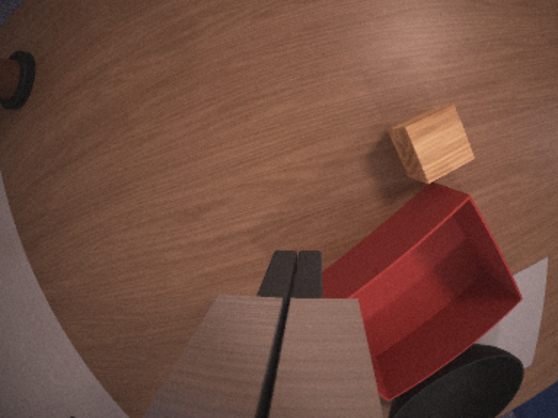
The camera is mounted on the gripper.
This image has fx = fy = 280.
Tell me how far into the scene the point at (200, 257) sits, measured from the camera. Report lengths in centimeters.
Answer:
30.2 centimeters
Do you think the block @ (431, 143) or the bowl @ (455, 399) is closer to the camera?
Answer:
The block
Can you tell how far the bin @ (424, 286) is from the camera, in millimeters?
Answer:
283 millimeters
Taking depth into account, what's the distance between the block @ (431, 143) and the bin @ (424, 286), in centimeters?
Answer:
16.9 centimeters
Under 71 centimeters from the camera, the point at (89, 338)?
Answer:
Yep
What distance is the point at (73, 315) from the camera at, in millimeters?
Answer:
354 millimeters
